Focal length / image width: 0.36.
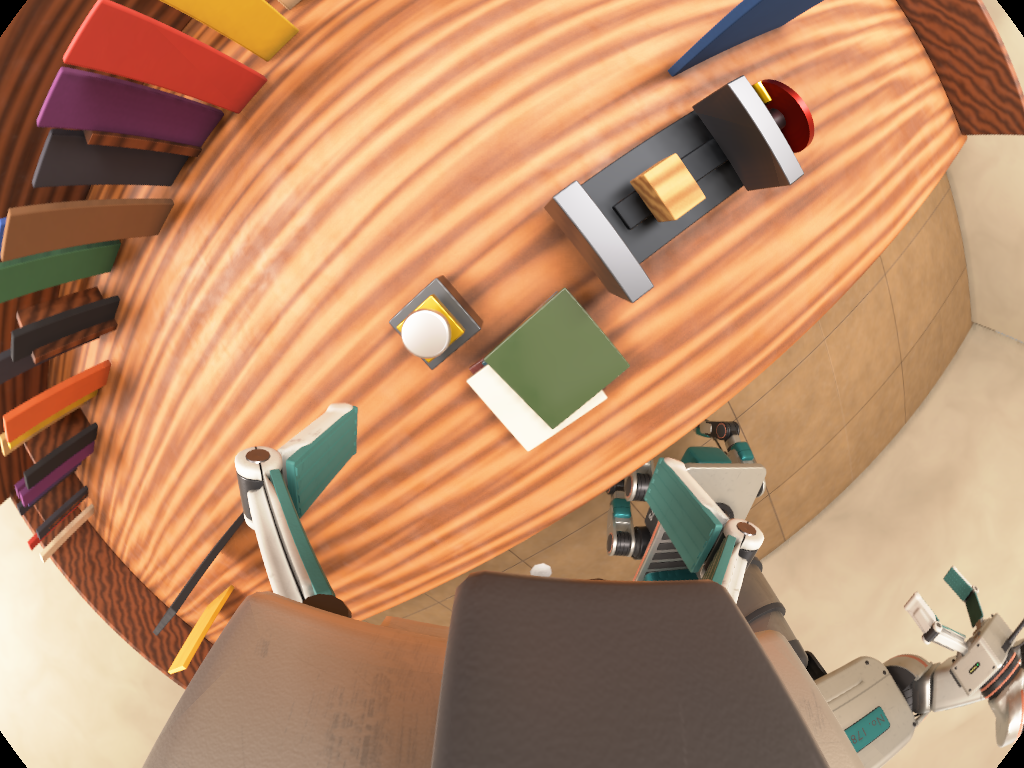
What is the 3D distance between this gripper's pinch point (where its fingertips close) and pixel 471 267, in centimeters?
33.0

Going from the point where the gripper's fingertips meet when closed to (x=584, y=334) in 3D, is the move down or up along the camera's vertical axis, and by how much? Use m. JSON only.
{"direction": "up", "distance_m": 0.093}

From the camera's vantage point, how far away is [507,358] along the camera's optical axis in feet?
1.457

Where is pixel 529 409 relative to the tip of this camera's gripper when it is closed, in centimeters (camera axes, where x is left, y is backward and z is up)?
(-2.4, -30.7, 0.1)

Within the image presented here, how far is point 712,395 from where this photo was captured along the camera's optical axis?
0.508m

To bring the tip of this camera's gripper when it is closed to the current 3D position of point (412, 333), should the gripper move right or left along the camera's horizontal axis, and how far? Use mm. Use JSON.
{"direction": "left", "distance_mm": 102}

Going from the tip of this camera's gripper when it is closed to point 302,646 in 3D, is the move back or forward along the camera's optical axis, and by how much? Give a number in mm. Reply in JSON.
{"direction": "back", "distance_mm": 134}

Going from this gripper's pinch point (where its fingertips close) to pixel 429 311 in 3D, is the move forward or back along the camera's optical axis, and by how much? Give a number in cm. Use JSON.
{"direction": "forward", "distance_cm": 20.1}

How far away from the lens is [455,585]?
175.5 cm

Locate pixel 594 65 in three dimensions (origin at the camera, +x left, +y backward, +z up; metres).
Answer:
(-0.105, -0.345, 0.406)

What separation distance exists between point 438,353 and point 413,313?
50 millimetres

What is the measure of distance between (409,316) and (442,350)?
0.050 metres

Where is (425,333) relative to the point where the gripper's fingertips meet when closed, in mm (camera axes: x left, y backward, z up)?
(88, -208, 87)

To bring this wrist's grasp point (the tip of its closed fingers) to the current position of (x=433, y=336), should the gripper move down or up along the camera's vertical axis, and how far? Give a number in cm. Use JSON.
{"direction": "up", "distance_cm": 8.3}

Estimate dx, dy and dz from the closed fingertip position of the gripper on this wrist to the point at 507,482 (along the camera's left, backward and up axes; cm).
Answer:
(0.5, -38.6, -11.6)

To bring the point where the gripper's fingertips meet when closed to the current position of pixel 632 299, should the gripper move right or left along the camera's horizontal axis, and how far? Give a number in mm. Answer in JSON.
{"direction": "right", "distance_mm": 120}

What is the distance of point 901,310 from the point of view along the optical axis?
48.13 inches

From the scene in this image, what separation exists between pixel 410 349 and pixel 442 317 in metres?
0.049

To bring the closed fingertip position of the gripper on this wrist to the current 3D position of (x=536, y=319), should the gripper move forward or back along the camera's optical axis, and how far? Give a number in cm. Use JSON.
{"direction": "forward", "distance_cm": 25.8}

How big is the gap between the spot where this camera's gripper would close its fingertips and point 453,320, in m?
0.259
